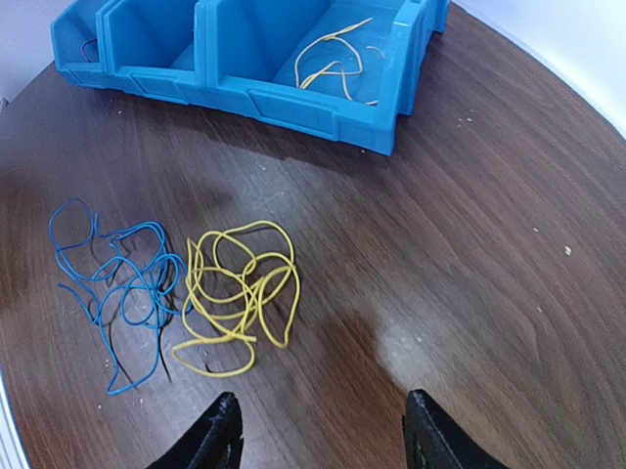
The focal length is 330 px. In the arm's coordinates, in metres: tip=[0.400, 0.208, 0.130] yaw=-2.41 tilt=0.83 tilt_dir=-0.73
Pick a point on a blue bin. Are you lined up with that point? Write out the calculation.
Blue bin: at (218, 54)
Going straight down, the gripper lands at: (346, 388)
Gap right in the image: about -0.080 m
Gap up in the image: about 0.227 m
Image right, in the arm's axes = (cos(yaw), sin(yaw)) = (cos(-2.41), sin(-2.41)) = (-0.744, -0.668)
Image up, in the arm's axes = (-sin(yaw), cos(yaw)) = (0.668, -0.744)
Move = gap right * image right + gap up * image up = -0.080 * (-0.744, -0.668) + 0.227 * (0.668, -0.744) = (0.211, -0.115) m
New position = tip + move = (0.400, 0.208) + (0.211, -0.115) = (0.611, 0.093) m
Length of the move = sqrt(0.211^2 + (-0.115)^2) = 0.240 m
Lined up (within 0.02 m)? 0.240 >= 0.02, so no
